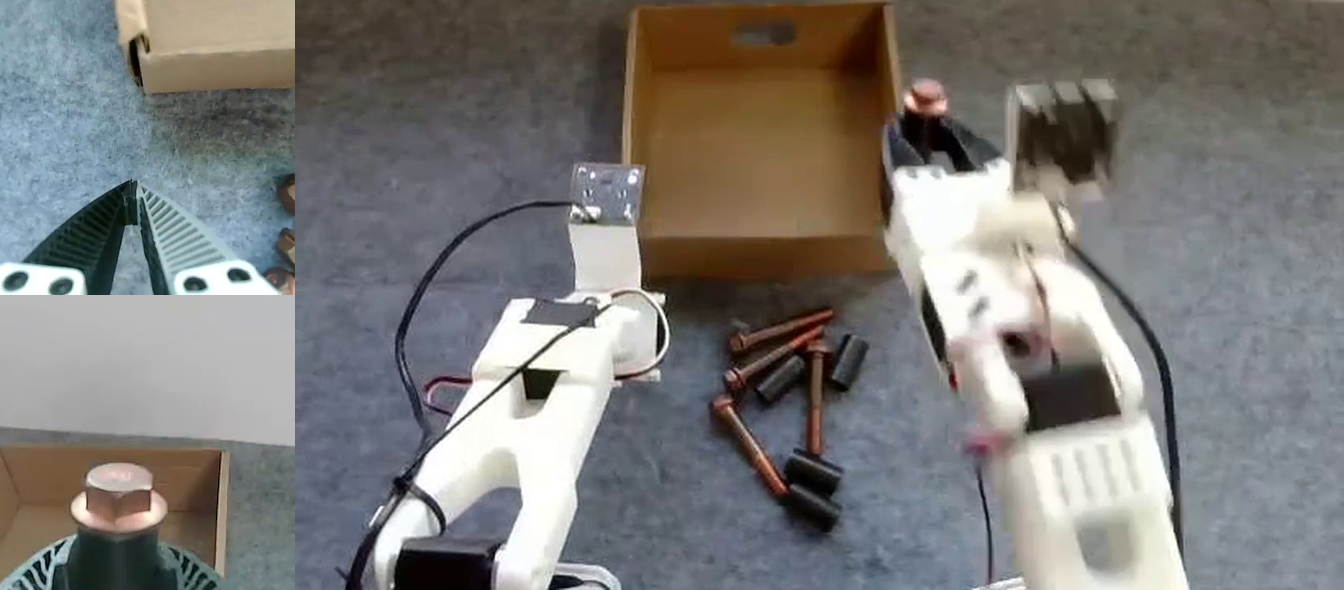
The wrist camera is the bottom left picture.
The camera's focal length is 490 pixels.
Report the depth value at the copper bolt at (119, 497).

3.9 inches

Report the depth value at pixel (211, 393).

17.2 inches

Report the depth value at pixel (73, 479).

15.7 inches

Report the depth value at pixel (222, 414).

17.7 inches

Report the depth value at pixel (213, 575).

4.1 inches

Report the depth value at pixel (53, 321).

17.2 inches

